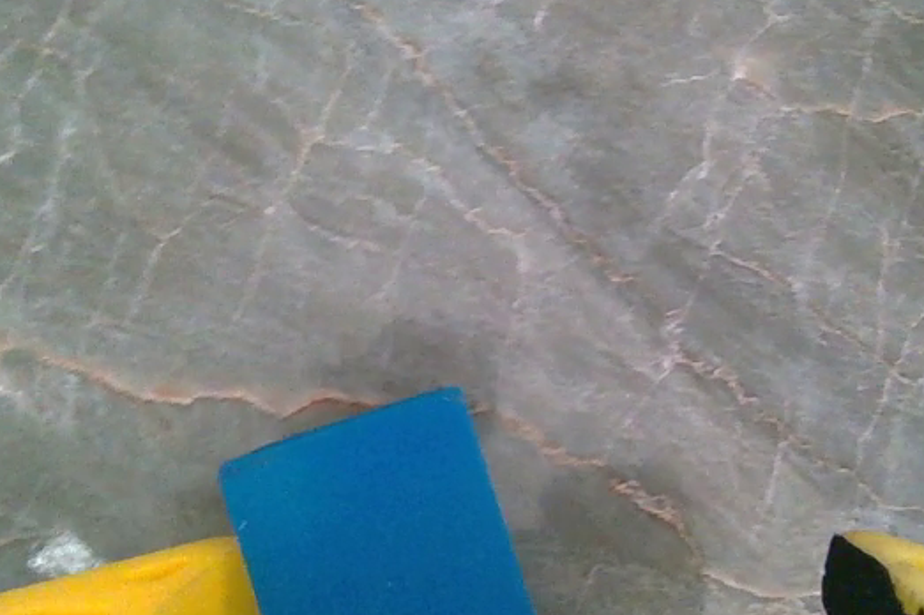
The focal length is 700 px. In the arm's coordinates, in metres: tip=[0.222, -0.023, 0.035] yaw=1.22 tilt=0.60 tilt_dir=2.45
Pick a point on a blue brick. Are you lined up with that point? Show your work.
Blue brick: at (382, 569)
Spot straight below the gripper: (537, 571)
Offset right in the picture ≈ -0.021 m
Offset up in the picture ≈ 0.002 m
Picture right, in the arm's axes = (cos(yaw), sin(yaw)) = (cos(1.22), sin(1.22)) = (0.344, 0.939)
Picture up, in the arm's axes = (-sin(yaw), cos(yaw)) = (-0.939, 0.344)
Move = offset right × picture right + offset up × picture up = -0.021 × (0.344, 0.939) + 0.002 × (-0.939, 0.344) = (-0.009, -0.019) m
New position = tip + move = (0.222, -0.023) + (-0.009, -0.019) = (0.213, -0.042) m
Distance to move = √((-0.009)² + (-0.019)²) = 0.021 m
Lined up (within 0.02 m)? 0.021 ≥ 0.02, so no
